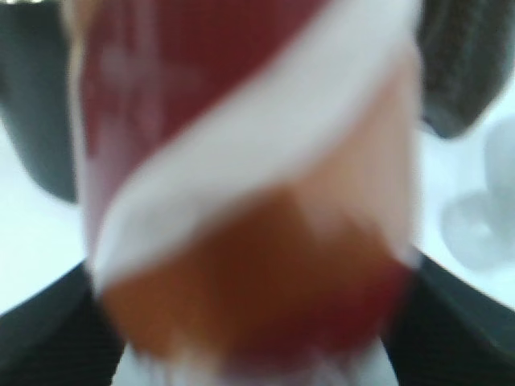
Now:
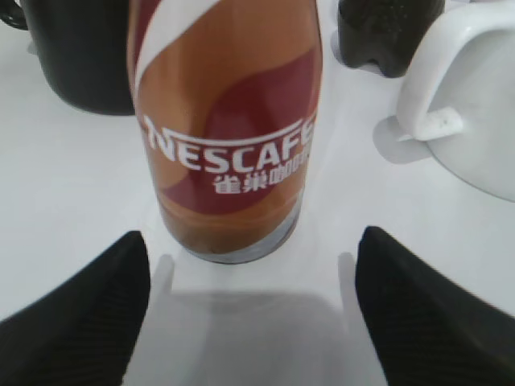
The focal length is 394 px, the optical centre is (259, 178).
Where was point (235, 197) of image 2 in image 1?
out of view
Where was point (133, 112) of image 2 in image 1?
hidden
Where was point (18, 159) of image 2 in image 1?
out of view
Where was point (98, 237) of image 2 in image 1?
out of view
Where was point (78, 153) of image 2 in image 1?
hidden
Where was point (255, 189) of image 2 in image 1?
out of view
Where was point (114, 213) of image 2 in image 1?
out of view
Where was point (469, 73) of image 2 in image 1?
out of view
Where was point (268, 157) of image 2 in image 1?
out of view
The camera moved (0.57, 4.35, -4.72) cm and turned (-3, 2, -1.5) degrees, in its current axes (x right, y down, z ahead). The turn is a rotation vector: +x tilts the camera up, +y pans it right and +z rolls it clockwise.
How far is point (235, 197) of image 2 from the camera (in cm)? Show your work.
Same point in image 1: out of view, so can't triangulate
Depth ~ 11.5 cm
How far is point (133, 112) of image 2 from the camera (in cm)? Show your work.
Same point in image 1: hidden, so can't triangulate
Depth ~ 20.8 cm
